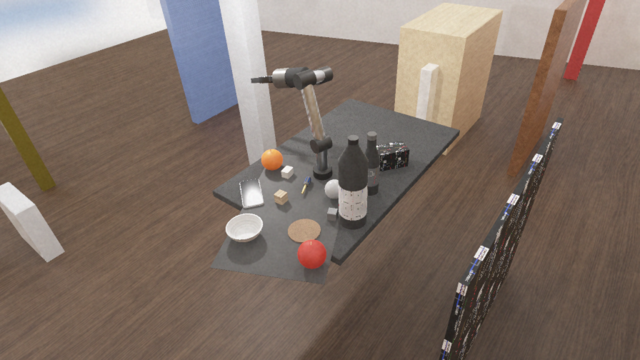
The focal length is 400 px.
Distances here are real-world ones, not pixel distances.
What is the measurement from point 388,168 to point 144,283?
1365mm

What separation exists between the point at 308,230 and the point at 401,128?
0.728 meters

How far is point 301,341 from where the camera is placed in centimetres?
171.4

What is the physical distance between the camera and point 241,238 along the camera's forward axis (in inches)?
49.10

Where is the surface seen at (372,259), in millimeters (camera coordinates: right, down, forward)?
(270, 409, 2057)

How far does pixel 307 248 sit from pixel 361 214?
222 millimetres

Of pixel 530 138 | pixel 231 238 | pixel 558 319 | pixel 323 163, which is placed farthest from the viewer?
pixel 530 138

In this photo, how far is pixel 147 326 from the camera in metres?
1.808

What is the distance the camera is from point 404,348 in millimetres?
1667

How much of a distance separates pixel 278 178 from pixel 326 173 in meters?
0.183

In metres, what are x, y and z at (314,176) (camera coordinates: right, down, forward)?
(-0.020, -0.012, 1.475)

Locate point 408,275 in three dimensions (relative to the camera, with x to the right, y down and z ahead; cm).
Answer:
(43.3, 46.8, 196.7)

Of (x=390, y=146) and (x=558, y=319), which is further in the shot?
(x=558, y=319)

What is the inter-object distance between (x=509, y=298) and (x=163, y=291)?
164.3 cm

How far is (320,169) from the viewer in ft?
4.775

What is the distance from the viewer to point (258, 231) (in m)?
1.258

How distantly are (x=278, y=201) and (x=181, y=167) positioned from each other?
1.658 m

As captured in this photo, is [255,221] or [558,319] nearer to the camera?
[255,221]

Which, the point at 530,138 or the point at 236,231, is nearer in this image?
the point at 236,231

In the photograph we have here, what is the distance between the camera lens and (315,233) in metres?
1.247

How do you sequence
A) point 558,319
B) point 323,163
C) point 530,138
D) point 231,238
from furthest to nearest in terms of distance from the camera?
point 530,138, point 558,319, point 323,163, point 231,238

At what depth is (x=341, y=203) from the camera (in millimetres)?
1222

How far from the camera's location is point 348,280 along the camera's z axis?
6.431 ft
